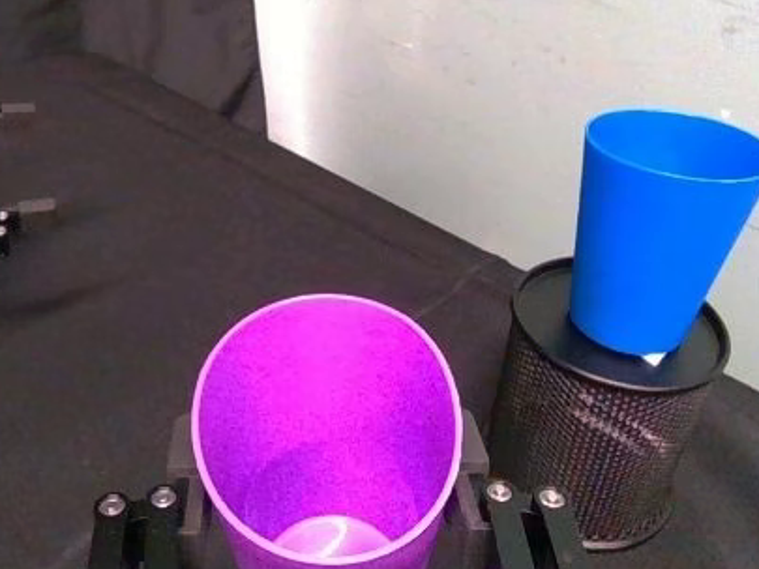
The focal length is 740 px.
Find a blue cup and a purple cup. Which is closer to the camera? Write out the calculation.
Blue cup: pixel (673, 182), depth ≈ 24.2 cm
Purple cup: pixel (328, 425), depth ≈ 17.6 cm
Comparison: 17.6 < 24.2
Closer to the camera: purple cup
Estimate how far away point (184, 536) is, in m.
0.135
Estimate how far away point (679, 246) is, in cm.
25.4
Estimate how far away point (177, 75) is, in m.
0.948
